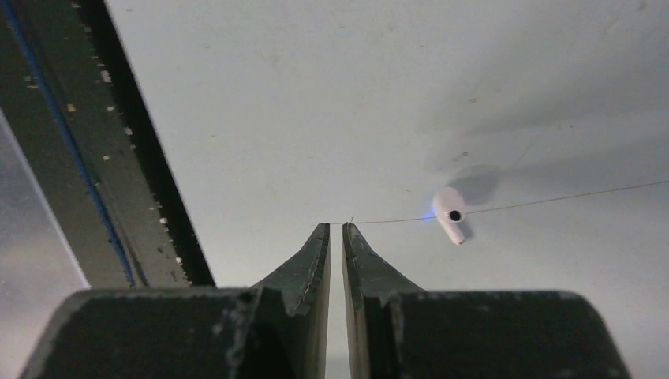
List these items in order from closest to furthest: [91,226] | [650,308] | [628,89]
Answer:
[628,89] < [650,308] < [91,226]

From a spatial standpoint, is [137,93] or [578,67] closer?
[578,67]

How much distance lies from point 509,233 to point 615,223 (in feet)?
0.143

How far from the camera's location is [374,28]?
6.22 inches

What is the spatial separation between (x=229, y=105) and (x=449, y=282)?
161mm

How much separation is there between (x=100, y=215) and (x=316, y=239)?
228 millimetres

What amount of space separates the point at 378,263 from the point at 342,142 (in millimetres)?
98

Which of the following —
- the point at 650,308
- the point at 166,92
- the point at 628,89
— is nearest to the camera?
the point at 628,89

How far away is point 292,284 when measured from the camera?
8.0cm

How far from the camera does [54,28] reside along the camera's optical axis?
0.220 m

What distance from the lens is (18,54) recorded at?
0.763 feet

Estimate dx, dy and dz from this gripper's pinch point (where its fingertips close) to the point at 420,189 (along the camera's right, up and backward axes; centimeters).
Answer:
(4.4, 1.8, -2.7)

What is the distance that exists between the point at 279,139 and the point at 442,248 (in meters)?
0.109

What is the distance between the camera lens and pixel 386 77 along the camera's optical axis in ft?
0.537

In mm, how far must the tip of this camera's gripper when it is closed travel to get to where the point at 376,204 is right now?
45

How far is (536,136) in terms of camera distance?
0.150m

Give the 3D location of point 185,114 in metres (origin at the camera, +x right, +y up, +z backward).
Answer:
(-0.095, 0.048, -0.211)

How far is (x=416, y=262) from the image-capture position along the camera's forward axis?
191 mm

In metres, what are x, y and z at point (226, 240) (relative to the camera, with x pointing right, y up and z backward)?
(-0.077, -0.034, -0.235)

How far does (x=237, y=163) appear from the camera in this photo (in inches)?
8.27

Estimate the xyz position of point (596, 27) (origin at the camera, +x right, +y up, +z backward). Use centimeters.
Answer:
(10.1, 6.4, -13.1)

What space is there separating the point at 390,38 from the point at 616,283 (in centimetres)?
15.7

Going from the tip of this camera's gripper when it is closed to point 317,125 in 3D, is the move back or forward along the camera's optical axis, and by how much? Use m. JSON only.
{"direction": "forward", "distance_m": 0.034}

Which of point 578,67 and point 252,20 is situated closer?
point 578,67

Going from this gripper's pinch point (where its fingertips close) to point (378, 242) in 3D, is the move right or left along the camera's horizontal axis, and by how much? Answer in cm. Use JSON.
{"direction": "right", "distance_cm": 2.4}

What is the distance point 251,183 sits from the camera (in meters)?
0.211

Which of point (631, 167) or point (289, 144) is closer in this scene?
point (631, 167)
